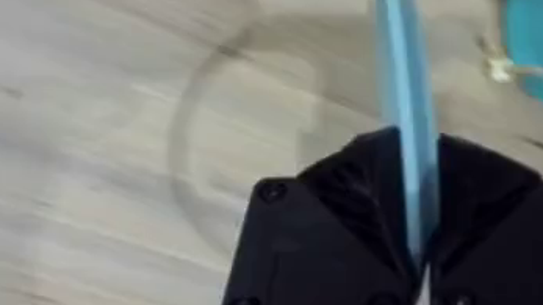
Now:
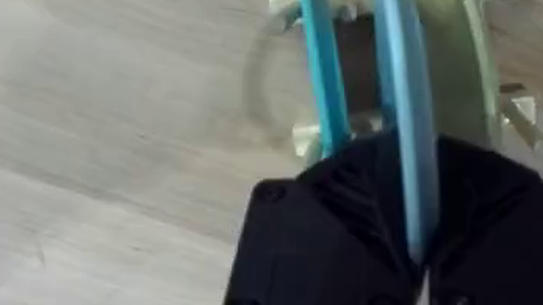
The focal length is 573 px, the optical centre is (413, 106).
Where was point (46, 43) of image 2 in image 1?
[354, 0]
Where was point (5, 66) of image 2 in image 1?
[324, 15]
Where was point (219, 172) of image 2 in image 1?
[453, 97]
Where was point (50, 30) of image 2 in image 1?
out of view
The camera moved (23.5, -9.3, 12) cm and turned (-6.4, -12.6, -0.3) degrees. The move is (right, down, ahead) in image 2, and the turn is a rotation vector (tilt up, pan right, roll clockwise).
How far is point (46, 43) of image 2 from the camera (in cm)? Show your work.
Match in image 1: (354, 0)
Lens distortion: small
Without the rotation = (354, 0) rotated by (6.4, 12.6, 0.3) degrees = (482, -68)
Parallax in x = 482 - 46 = 436 px
Pixels from centre = 482 - 413 = 69 px
Depth = (focal length × move right - pixels from centre × move ahead) / parallax = (573 × 23.5 - 69 × 12) / 436 = (13465.5 - 828) / 436 = 12637.5 / 436 = 29.0 cm
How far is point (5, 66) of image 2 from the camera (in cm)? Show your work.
Match in image 1: (324, 15)
Lens distortion: small
Without the rotation = (324, 15) rotated by (6.4, 12.6, 0.3) degrees = (451, -51)
Parallax in x = 451 - 5 = 446 px
Pixels from centre = 451 - 413 = 38 px
Depth = (focal length × move right - pixels from centre × move ahead) / parallax = (573 × 23.5 - 38 × 12) / 446 = (13465.5 - 456) / 446 = 13009.5 / 446 = 29.2 cm
